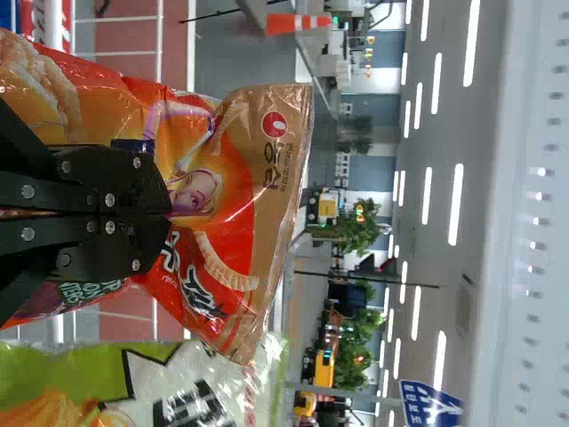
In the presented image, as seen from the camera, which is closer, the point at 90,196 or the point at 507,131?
the point at 90,196

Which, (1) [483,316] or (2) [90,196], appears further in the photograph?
(1) [483,316]

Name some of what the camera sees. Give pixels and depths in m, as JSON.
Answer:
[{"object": "red snack bag", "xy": [241, 160], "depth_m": 0.171}]

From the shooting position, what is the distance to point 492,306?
23.6 centimetres

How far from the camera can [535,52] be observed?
22.1 centimetres

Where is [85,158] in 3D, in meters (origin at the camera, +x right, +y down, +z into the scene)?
(-0.070, -0.018, 0.120)

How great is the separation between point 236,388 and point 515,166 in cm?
25.0

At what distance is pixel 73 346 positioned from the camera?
25.4 cm

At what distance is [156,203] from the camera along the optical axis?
15.8cm

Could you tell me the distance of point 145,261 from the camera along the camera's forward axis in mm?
153

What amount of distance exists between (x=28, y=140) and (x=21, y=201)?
0.019 m

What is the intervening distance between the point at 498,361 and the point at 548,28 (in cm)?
22.0

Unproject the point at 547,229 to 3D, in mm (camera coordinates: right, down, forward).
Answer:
(170, 12, 228)

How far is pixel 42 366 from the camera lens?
23.7 cm

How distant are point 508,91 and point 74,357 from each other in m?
0.348

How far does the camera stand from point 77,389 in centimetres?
23.3

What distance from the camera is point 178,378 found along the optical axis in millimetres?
248
